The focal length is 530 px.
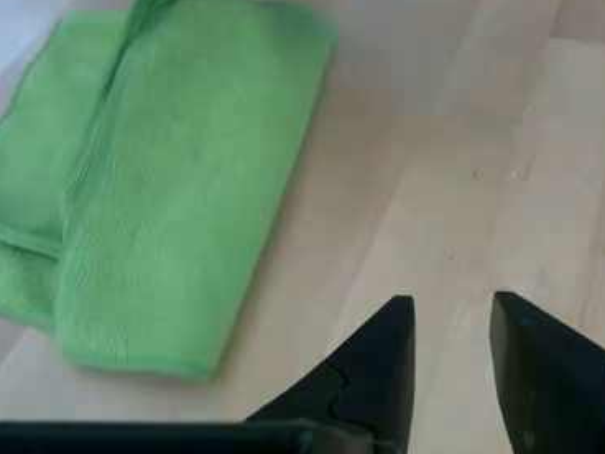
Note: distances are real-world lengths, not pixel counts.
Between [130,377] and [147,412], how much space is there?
18 mm

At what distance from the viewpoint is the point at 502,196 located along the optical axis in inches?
9.53

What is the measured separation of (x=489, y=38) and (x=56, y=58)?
274 mm

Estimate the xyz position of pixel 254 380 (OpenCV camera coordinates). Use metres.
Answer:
(-0.019, 0.065, 0.230)

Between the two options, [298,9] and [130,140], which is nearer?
[130,140]

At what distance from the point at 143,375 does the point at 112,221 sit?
0.08 meters

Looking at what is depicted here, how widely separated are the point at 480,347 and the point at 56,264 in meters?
0.21

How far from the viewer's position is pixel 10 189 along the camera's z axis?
322 mm

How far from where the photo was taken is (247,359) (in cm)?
23.6

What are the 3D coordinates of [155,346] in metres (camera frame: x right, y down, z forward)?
(-0.063, 0.052, 0.248)

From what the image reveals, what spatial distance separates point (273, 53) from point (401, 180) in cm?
10.2

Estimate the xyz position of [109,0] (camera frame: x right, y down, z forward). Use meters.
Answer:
(-0.130, -0.156, 0.395)

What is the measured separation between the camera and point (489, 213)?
23.9 centimetres

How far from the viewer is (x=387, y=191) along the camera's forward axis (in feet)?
0.85

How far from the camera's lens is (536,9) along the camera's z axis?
11.77 inches

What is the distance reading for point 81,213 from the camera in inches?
11.00

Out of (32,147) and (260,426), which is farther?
(32,147)

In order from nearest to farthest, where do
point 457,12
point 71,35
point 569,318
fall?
point 569,318, point 457,12, point 71,35

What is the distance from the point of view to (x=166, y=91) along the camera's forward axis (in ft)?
0.94

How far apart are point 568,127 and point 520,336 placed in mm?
209

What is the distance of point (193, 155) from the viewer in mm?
280

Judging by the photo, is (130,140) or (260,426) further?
(130,140)

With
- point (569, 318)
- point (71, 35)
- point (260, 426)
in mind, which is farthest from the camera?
point (71, 35)
